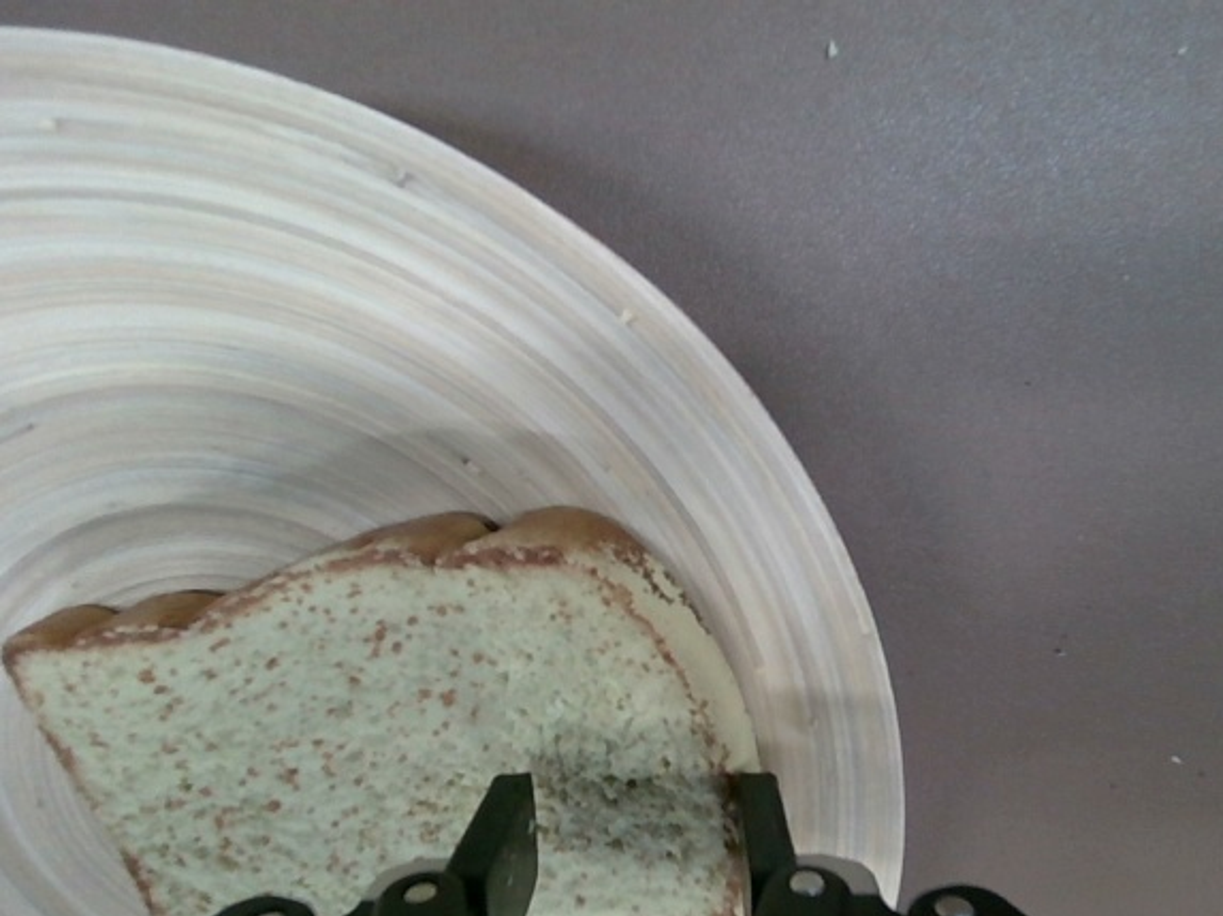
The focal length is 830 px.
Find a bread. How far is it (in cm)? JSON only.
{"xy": [295, 735], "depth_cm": 16.3}
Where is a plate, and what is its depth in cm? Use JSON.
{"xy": [291, 329], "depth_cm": 15.4}
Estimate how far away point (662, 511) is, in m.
0.16
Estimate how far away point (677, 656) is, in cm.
15.5
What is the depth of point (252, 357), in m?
0.16
